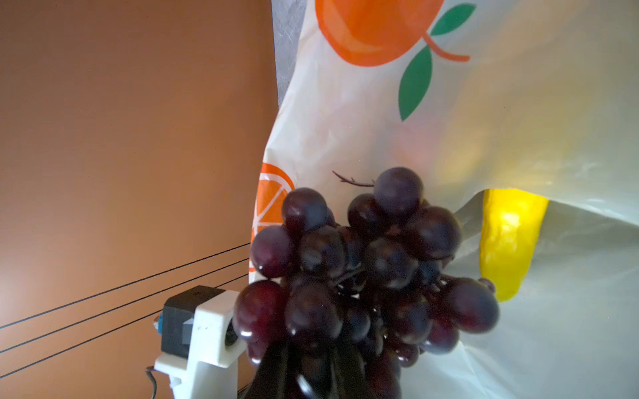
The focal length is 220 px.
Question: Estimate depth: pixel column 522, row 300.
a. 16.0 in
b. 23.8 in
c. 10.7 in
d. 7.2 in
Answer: d

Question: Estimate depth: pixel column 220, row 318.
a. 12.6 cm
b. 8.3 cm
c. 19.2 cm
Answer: a

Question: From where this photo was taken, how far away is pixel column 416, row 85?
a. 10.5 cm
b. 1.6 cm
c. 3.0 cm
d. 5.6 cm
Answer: a

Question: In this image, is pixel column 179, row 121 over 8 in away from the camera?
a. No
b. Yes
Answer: b

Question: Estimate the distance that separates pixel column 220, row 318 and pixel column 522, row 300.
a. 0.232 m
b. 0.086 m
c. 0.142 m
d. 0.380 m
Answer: a

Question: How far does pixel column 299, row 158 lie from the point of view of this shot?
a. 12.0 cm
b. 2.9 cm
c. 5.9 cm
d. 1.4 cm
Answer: a

